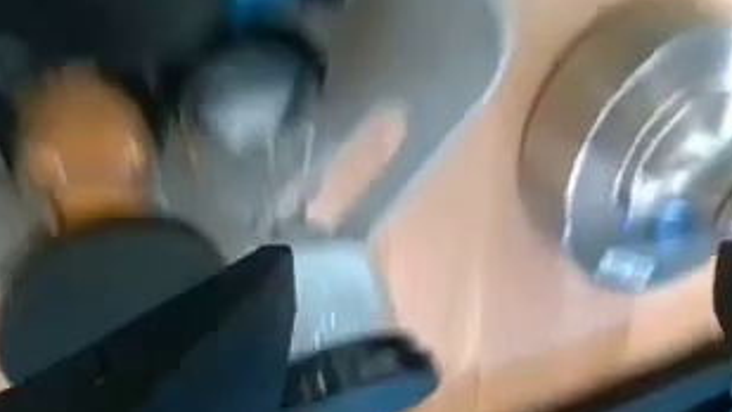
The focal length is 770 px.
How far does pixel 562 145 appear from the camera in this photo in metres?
0.292

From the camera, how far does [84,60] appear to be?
13.1cm

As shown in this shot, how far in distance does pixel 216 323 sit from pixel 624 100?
227 millimetres

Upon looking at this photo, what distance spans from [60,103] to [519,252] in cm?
22.6

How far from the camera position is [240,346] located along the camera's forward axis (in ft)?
0.292

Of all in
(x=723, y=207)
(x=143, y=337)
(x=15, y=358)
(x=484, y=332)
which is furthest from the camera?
(x=484, y=332)

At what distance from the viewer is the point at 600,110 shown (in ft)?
0.911

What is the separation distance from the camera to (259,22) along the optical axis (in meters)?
0.201

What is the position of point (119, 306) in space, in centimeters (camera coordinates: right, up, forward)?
(-4.5, -1.8, 15.1)

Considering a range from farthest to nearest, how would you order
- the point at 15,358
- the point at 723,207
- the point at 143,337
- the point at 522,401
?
the point at 522,401 > the point at 723,207 > the point at 15,358 > the point at 143,337

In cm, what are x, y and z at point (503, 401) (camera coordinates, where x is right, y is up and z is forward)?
(7.2, -10.0, 40.0)

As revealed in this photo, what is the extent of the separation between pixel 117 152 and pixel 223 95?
3.5 centimetres

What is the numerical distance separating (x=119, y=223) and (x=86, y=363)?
0.266 feet

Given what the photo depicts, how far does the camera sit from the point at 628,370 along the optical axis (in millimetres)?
434

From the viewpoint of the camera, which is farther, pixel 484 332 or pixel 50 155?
pixel 484 332

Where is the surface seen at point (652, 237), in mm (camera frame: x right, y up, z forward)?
(120, -13, 313)

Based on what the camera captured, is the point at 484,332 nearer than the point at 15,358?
No

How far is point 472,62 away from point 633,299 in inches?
9.93

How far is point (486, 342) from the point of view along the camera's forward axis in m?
0.371

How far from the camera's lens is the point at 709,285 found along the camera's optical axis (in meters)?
0.423

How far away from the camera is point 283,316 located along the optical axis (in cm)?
10.6

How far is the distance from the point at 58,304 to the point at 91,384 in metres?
0.085

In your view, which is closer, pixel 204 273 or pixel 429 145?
pixel 204 273
